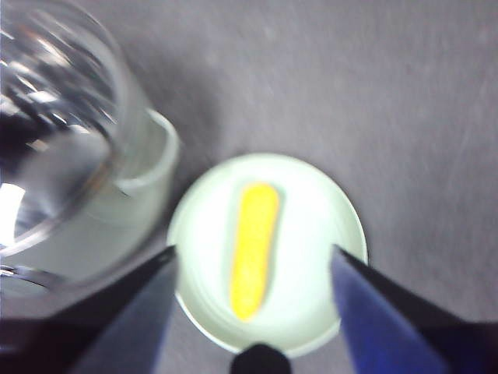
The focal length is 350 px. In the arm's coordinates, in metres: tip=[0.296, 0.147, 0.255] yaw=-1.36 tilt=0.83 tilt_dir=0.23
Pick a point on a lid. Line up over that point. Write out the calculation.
Lid: pixel (61, 132)
Where the gripper would land: (256, 319)
Offset right in the picture ≈ -0.224 m
Offset up in the picture ≈ 0.192 m
Picture right, in the arm's axes = (cos(yaw), sin(yaw)) = (cos(-1.36), sin(-1.36)) = (0.209, -0.978)
Picture up, in the arm's axes = (-sin(yaw), cos(yaw)) = (0.978, 0.209)
Move = offset right × picture right + offset up × picture up = -0.224 × (0.209, -0.978) + 0.192 × (0.978, 0.209) = (0.141, 0.259) m
Target = tip + move = (0.296, 0.147) + (0.141, 0.259) = (0.437, 0.406) m
Distance to move = √(0.141² + 0.259²) = 0.295 m
Lined up before the move (within 0.02 m)? 0.295 ≥ 0.02, so no
